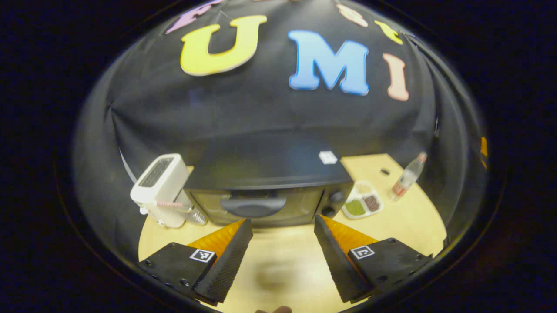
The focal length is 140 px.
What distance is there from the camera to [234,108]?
465 mm

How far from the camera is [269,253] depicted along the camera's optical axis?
0.886 ft

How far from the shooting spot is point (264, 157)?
0.30m

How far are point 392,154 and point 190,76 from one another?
45.32 inches

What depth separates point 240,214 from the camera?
209 mm

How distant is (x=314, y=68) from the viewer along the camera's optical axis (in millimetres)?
394

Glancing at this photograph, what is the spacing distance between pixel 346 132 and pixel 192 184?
604 mm

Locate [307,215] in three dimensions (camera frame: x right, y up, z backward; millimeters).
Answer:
(71, -154, -306)

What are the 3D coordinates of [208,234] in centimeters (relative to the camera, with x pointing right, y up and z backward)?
(-20.2, -24.5, -30.8)

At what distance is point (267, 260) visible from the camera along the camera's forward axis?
253 millimetres

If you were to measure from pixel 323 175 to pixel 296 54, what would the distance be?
1.552 ft

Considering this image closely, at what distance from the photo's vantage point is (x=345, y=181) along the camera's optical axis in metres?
0.23

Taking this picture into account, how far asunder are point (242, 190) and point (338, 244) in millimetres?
179

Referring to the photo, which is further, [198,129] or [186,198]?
[198,129]

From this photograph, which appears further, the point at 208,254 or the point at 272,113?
the point at 272,113

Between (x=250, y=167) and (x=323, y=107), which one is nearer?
(x=250, y=167)

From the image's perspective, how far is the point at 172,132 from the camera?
47.3cm

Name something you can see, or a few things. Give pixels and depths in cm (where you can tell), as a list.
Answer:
- water bottle [407,176]
- black electric oven [265,170]: 26.5 cm
- white toaster [158,189]
- door handle [253,206]: 21.1 cm
